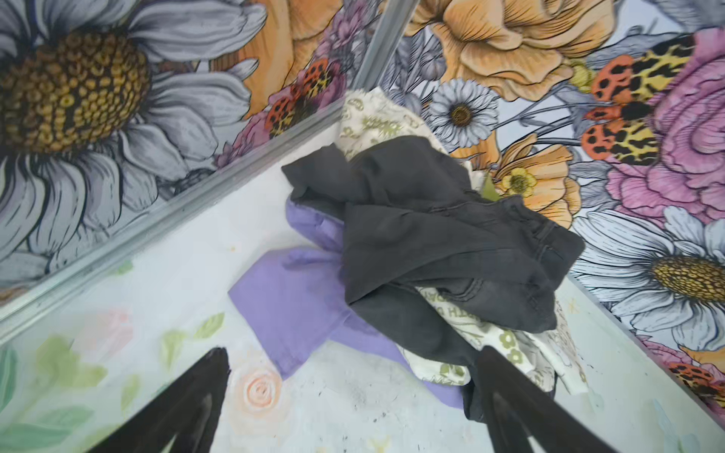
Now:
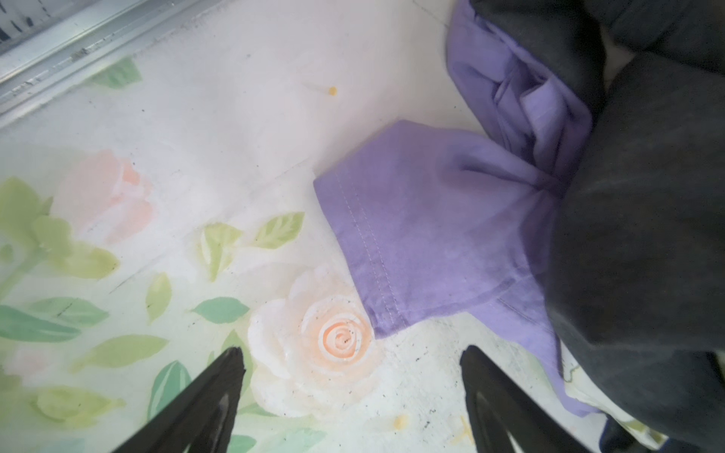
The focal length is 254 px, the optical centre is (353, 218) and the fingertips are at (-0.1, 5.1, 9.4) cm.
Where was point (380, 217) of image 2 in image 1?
[266, 298]
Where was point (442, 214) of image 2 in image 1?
[295, 285]
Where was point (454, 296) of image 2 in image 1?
[318, 331]
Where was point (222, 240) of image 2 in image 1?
[174, 340]
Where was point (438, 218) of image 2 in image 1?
[293, 288]
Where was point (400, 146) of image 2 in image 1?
[268, 261]
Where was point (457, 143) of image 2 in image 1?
[295, 252]
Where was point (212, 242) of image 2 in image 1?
[168, 344]
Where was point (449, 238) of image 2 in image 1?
[304, 297]
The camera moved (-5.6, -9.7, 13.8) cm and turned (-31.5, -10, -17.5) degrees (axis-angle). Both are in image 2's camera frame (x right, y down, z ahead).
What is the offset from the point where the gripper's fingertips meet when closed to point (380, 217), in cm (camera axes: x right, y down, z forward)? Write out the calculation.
In image 1: (266, 298)
Lens distortion: small, but non-square pixels can throw off triangulation
Depth by eye ≈ 14.1 cm
Right of the camera = (x - centre x) * depth / focal length = (380 - 353) * 14.1 / 254 = 1.5 cm
Down from the camera = (y - centre y) * depth / focal length = (217 - 218) * 14.1 / 254 = -0.1 cm
Offset = (right, down, depth) - fingertips = (1.5, -0.1, 14.1) - (-0.1, 5.1, 9.4) = (1.6, -5.2, 4.7) cm
Is that point where the fingertips would close? no
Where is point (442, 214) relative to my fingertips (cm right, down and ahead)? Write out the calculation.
In image 1: (295, 285)
Lens distortion: small
Corrected for the turn = (295, 285) rotated by (31.5, 10, 17.5) degrees = (344, 130)
Parallax in x = 344 - 442 = -98 px
Pixels from centre = 344 - 353 = -9 px
Depth = (focal length * move right - pixels from centre * move ahead) / parallax = (254 * (-5.6) - (-9) * 13.8) / (-98) = (-1422.4 - (-124.2)) / (-98) = -1298.2 / (-98) = 13.2 cm
Right of the camera = (x - centre x) * depth / focal length = (442 - 353) * 13.2 / 254 = 4.6 cm
Down from the camera = (y - centre y) * depth / focal length = (214 - 218) * 13.2 / 254 = -0.2 cm
Offset = (right, down, depth) - fingertips = (4.6, -0.2, 13.2) - (-0.1, 5.1, 9.4) = (4.7, -5.3, 3.8) cm
Is that point where the fingertips would close? no
